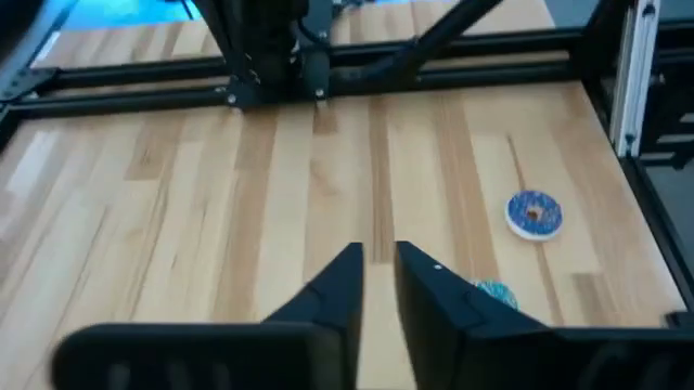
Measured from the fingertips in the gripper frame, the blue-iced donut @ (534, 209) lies 15.7 cm to the right, 6.2 cm down and 20.0 cm forward.
